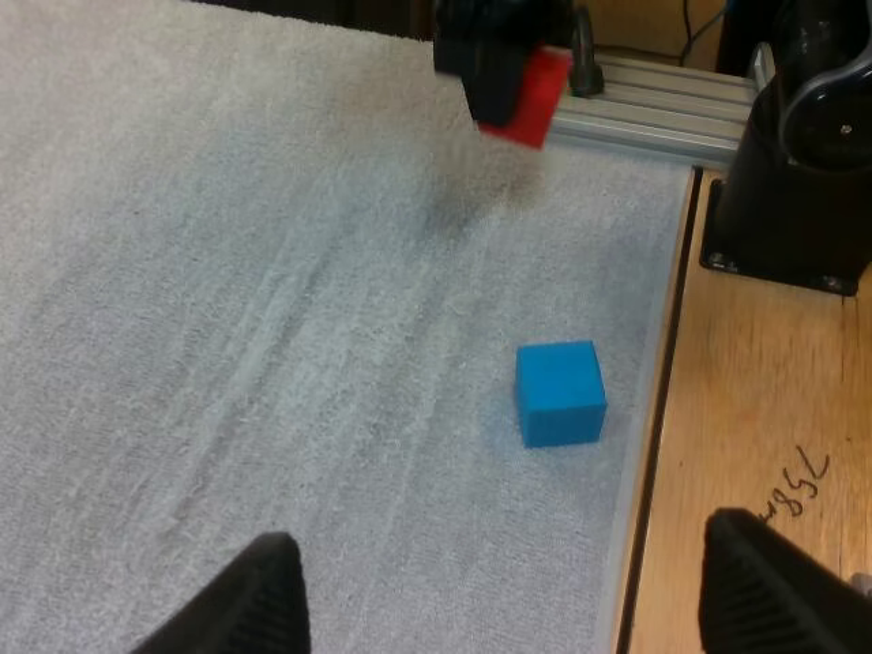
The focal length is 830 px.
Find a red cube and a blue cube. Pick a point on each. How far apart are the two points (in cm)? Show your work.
Red cube: at (525, 96), depth ≈ 42.9 cm
Blue cube: at (559, 393), depth ≈ 42.2 cm
Difference in the image plane ≈ 15.4 cm
Depth difference = 42.9 - 42.2 = 0.7 cm
Total distance = sqrt(difference in the image plane^2 + depth difference^2) = sqrt(15.4^2 + 0.7^2) = 15.4 cm
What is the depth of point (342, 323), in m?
0.503
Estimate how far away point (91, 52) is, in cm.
64.6
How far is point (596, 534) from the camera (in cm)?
43.0
